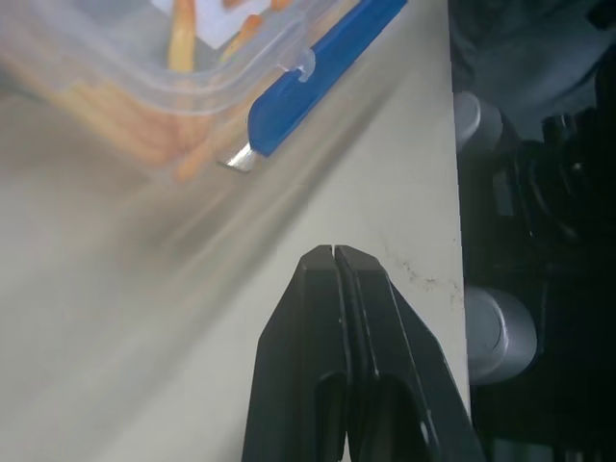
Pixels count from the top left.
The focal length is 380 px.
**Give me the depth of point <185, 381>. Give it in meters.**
0.138 m.

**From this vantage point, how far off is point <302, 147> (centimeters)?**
18.8 cm.

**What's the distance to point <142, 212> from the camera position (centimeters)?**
15.7 cm.

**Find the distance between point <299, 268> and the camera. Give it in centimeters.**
8.0 cm.

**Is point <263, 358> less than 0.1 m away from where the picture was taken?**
Yes.

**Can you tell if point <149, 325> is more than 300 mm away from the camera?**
No.

